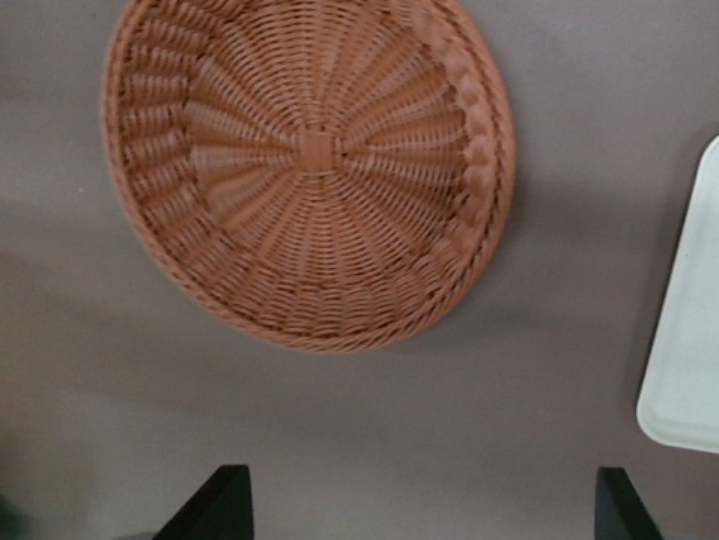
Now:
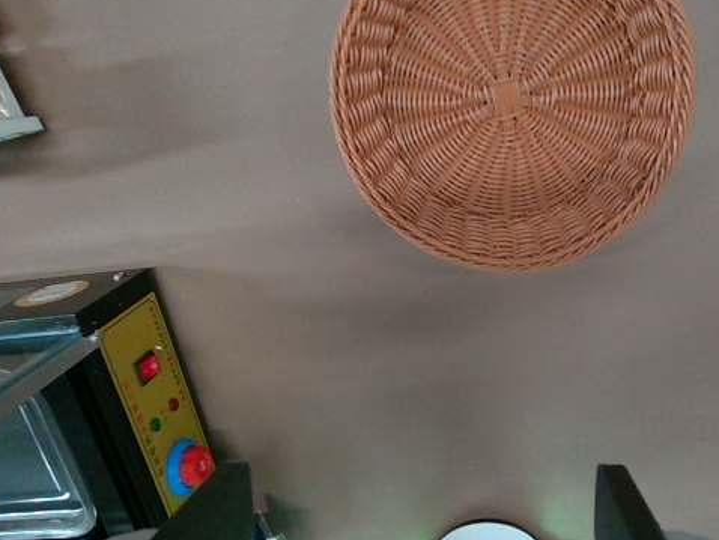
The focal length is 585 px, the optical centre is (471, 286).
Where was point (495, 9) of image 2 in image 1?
[323, 51]
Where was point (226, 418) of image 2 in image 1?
out of view
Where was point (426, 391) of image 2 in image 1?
[188, 435]
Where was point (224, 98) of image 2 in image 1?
[12, 53]
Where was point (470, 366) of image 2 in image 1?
[238, 423]
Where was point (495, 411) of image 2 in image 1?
[258, 478]
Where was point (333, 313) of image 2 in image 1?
[100, 323]
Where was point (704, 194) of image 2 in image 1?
[522, 320]
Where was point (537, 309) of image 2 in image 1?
[321, 385]
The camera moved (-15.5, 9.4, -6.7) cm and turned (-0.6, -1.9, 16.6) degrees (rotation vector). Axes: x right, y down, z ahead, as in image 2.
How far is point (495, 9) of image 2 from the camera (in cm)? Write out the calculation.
In image 1: (323, 51)
Lens distortion: small
With the camera's turn undone = (323, 51) rotated by (0.6, 1.9, -16.6) degrees = (281, 95)
Parallax in x = 281 − 495 = -214 px
Pixels from centre = 281 − 471 = -190 px
Depth = (focal length × move right − pixels from centre × move ahead) ÷ parallax = (585 × (-15.5) − (-190) × (-6.7)) ÷ (-214) = (-9067.5 − 1273) ÷ (-214) = -10340.5 ÷ (-214) = 48.3 cm
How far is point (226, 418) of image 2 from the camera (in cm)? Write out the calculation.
In image 1: out of view, so can't triangulate
Estimated depth ≈ 66.8 cm
